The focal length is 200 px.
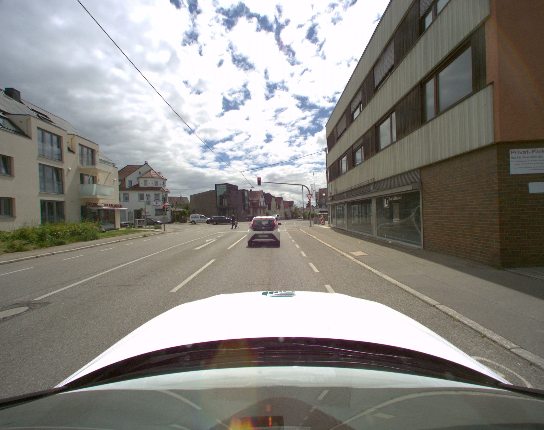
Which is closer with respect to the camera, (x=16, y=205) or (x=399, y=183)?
(x=399, y=183)

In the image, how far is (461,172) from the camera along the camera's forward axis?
585cm

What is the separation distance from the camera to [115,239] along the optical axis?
1535cm

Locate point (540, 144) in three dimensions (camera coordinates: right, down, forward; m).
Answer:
(6.35, -1.64, 4.87)

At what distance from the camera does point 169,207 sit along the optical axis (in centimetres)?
4657

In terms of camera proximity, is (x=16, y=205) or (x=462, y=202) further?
(x=16, y=205)

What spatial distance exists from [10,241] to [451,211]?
60.9ft

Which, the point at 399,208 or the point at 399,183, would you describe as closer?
the point at 399,183

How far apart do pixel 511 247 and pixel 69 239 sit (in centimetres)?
2017

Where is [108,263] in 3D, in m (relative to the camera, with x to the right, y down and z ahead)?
(-5.82, 1.70, 7.08)

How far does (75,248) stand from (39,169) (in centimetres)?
976

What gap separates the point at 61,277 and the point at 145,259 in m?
2.23

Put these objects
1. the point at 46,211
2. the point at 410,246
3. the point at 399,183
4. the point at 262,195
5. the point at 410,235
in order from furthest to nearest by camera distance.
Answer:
the point at 262,195 → the point at 46,211 → the point at 410,235 → the point at 399,183 → the point at 410,246

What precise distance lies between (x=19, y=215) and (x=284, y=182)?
73.2 ft

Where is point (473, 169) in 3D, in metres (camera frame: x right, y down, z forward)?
(5.32, -1.18, 5.47)

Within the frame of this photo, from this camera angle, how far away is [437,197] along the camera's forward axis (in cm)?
676

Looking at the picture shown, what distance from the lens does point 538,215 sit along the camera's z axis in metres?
4.91

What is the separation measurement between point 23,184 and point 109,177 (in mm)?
8883

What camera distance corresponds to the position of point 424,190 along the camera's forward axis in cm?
740

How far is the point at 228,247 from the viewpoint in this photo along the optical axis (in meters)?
9.93

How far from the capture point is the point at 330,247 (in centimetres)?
957

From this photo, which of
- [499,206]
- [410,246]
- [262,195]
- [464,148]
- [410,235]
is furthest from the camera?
[262,195]

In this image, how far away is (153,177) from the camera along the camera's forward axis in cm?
4457
